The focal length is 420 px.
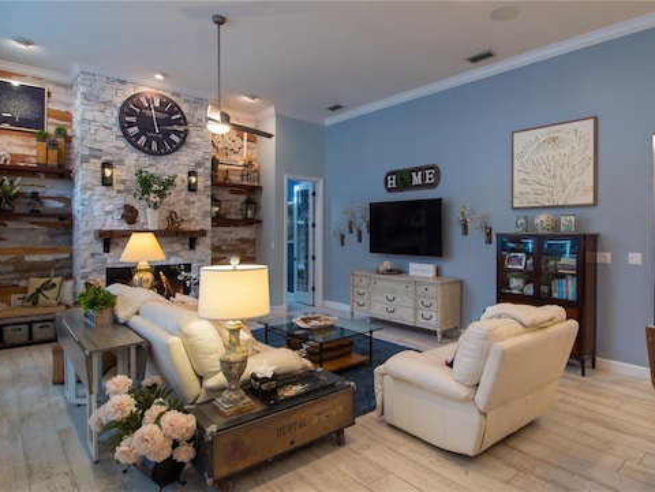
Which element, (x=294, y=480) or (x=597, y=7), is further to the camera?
(x=597, y=7)

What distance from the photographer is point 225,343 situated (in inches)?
105

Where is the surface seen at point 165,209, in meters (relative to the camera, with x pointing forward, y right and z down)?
(6.01, -2.23, -0.50)

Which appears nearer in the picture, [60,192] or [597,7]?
[597,7]

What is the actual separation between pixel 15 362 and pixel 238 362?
3.64 metres

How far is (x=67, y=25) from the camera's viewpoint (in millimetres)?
4270

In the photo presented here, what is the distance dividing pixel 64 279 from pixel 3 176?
141cm

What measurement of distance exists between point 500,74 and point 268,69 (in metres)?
2.79

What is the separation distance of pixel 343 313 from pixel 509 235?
10.8 ft

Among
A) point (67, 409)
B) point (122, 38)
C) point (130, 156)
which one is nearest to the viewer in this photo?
point (67, 409)

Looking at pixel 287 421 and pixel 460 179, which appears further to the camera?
pixel 460 179

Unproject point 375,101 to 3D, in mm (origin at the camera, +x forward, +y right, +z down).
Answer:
(6291, 752, -2192)

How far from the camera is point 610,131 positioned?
3876 mm

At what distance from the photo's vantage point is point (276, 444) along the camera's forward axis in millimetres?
2333

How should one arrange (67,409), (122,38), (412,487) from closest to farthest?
(412,487)
(67,409)
(122,38)

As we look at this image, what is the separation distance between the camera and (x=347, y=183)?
697 cm

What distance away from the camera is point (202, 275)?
2212mm

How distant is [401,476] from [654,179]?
11.4ft

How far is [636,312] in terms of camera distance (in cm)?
372

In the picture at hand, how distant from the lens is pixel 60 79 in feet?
18.7

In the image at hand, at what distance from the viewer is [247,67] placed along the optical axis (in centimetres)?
514

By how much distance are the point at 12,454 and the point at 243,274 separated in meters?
1.98

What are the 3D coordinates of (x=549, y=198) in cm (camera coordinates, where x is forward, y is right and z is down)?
(432, 241, -51)
